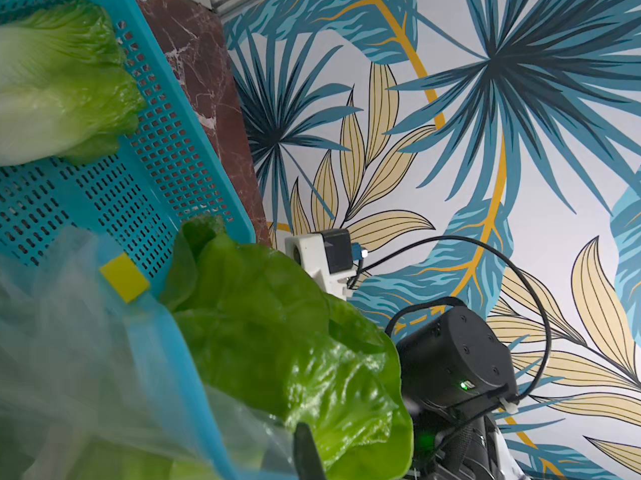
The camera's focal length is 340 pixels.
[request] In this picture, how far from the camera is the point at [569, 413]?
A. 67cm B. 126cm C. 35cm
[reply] A.
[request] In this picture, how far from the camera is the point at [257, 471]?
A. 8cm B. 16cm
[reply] A.
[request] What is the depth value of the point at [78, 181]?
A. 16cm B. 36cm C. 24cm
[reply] B.
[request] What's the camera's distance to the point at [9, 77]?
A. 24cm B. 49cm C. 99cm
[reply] A.
